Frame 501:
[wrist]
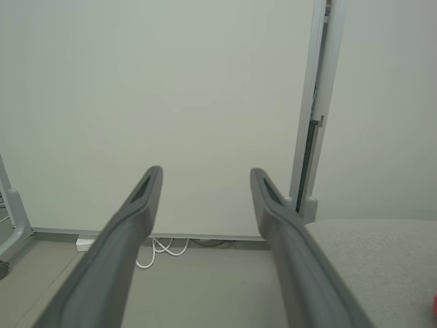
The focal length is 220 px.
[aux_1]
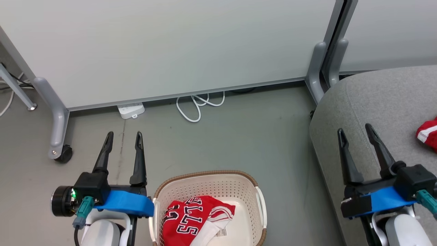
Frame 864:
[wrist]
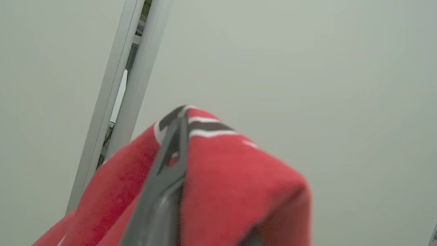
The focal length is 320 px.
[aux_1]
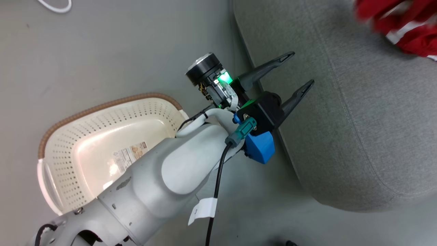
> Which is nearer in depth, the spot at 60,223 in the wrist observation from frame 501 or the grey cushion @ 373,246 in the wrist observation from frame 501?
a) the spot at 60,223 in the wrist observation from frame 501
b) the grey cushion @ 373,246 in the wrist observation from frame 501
b)
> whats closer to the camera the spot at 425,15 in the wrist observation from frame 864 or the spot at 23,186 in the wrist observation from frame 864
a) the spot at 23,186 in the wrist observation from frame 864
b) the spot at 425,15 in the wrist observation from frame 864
a)
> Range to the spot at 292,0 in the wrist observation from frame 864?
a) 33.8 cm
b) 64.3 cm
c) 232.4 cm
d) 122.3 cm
b)
